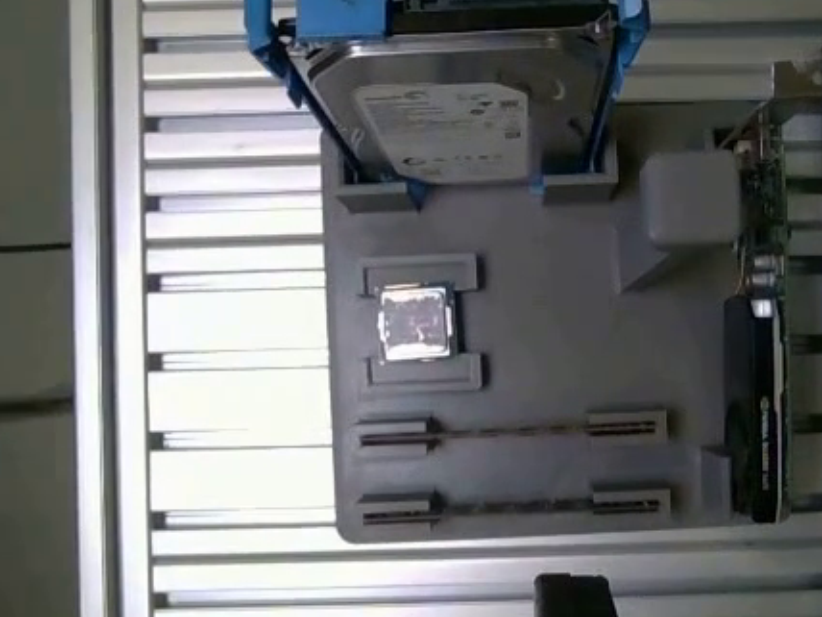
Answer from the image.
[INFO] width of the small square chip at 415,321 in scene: 3.4cm
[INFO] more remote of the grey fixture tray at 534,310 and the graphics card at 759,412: The grey fixture tray
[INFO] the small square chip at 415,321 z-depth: 35.5cm
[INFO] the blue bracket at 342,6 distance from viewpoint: 21.7cm
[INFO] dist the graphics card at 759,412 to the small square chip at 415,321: 15.9cm
